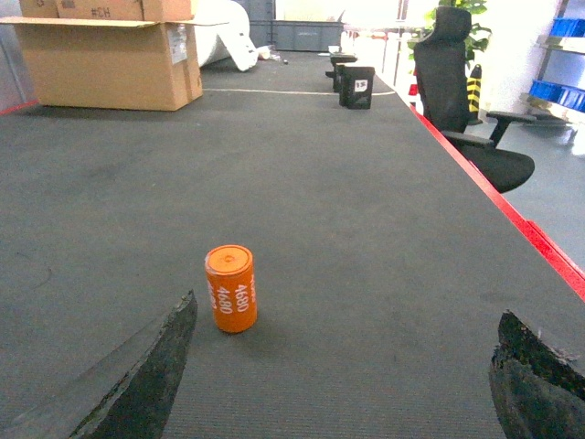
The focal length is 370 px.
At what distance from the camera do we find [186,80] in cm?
120.4

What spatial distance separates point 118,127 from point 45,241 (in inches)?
22.93

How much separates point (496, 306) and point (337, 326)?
0.189m

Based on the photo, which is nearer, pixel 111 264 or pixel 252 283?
pixel 252 283

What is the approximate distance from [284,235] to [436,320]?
0.240 meters

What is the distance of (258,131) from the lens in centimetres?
99.4

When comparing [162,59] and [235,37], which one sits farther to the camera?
[235,37]

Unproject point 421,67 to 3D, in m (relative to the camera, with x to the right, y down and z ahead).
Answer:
(0.569, -0.756, 1.717)

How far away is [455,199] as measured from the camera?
26.20 inches

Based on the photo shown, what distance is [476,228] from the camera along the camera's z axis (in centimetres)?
57.8

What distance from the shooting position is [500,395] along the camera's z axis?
0.308ft

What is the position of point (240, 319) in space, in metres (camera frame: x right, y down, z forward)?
(-0.059, 0.091, 0.367)

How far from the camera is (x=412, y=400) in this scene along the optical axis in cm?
31.9

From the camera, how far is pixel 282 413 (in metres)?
0.307

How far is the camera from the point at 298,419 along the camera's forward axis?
303 mm

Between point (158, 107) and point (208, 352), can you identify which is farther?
point (158, 107)

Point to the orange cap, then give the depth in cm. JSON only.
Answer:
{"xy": [229, 289], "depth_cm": 34.2}

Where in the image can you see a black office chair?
[462,101]

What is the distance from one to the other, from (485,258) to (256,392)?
14.16 inches
